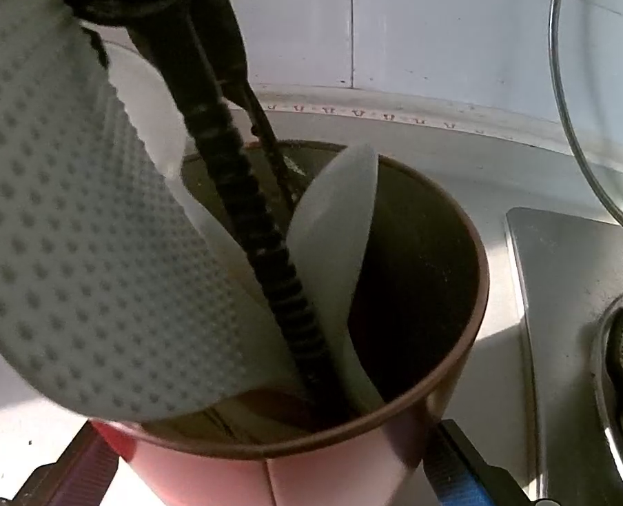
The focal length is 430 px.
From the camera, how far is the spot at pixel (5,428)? About 7.2 in
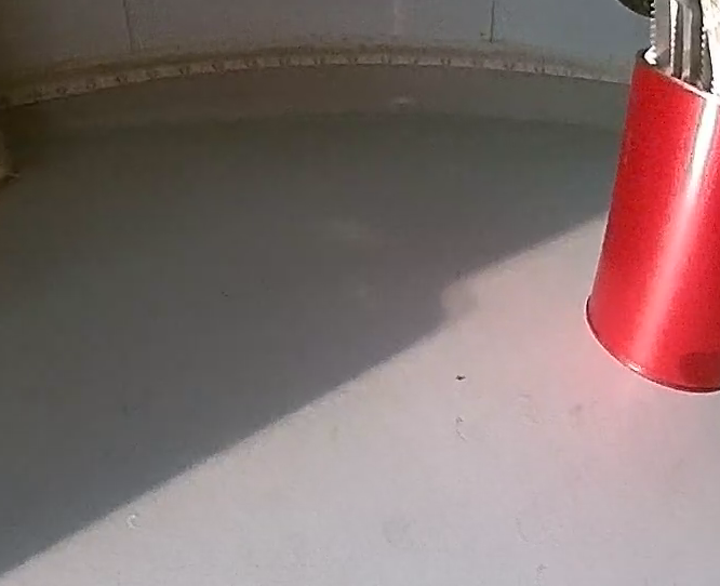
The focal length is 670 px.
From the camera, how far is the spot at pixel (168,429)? About 10.0 in
